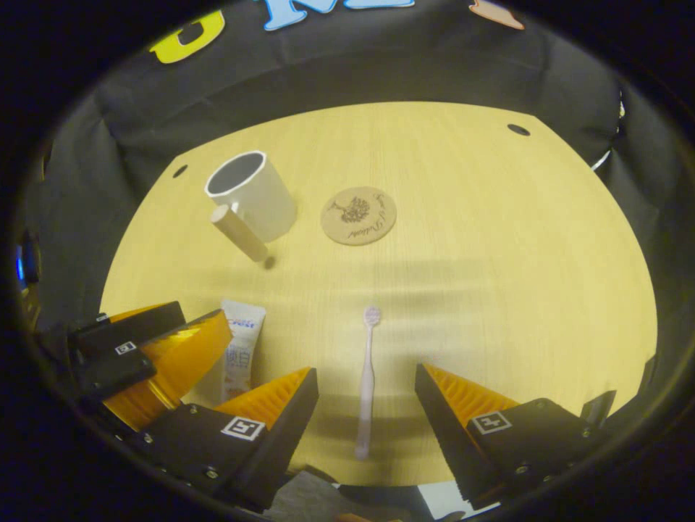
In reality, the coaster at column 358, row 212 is 91 mm wide.
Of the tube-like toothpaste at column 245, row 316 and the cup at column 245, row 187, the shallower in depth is the cup.
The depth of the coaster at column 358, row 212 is 273 mm.
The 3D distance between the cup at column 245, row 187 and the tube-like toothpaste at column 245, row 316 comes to 151 mm.
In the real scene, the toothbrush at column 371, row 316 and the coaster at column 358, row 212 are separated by 140 mm, point to point.
